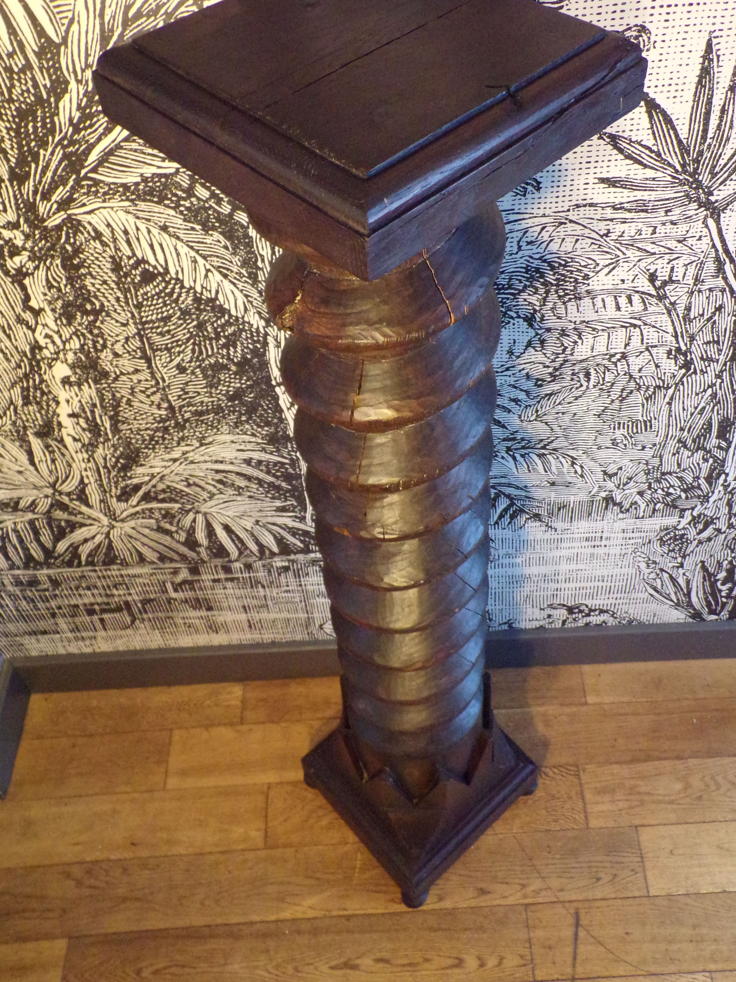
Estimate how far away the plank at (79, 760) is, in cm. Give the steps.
Opposite edges: (14, 770), (167, 758)
Physical size ≈ 26.8 cm
Size in pixels = √((167 - 14)² + (770 - 758)²) = 153 px
Focal length ≈ 940 px
Distance from the camera = focal length · physical size / size in pixels = 940 · 26.8 / 153 = 164.7 cm
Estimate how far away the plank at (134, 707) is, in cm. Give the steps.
Opposite edges: (26, 716), (241, 701)
Physical size ≈ 39.0 cm
Size in pixels = √((241 - 26)² + (716 - 701)²) = 216 px
Distance from the camera = focal length · physical size / size in pixels = 940 · 39.0 / 216 = 169.7 cm
